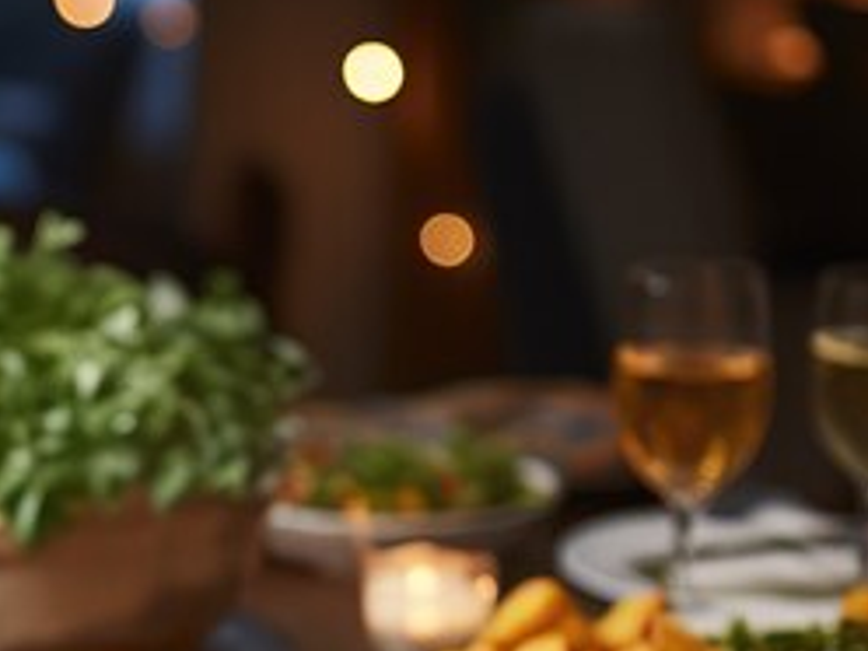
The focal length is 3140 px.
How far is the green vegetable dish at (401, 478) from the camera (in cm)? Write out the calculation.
Edge pixels: (281, 477), (522, 472)
Actual span ~ 22.3 cm
Span in the image = sqrt((522 - 281)**2 + (477 - 472)**2) = 241 px
Distance from the camera = focal length * actual span / span in the image = 3140 * 22.3 / 241 = 290.5 cm
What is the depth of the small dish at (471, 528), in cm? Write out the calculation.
Edge pixels: (262, 547), (563, 491)
Actual span ~ 27.6 cm
Span in the image = sqrt((563 - 262)**2 + (547 - 491)**2) = 306 px
Distance from the camera = focal length * actual span / span in the image = 3140 * 27.6 / 306 = 283.2 cm
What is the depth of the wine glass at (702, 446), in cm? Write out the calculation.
Edge pixels: (663, 261), (674, 593)
Actual span ~ 26.5 cm
Span in the image = sqrt((674 - 663)**2 + (593 - 261)**2) = 332 px
Distance from the camera = focal length * actual span / span in the image = 3140 * 26.5 / 332 = 250.6 cm
